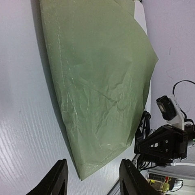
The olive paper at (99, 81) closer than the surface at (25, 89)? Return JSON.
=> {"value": false}
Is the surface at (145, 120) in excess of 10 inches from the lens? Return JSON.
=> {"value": true}
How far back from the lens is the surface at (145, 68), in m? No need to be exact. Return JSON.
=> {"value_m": 0.27}
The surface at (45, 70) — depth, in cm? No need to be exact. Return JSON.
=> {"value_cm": 18}
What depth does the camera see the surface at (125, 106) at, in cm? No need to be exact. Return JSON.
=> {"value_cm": 25}
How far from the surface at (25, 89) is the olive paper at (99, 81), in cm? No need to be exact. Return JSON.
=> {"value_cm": 11}
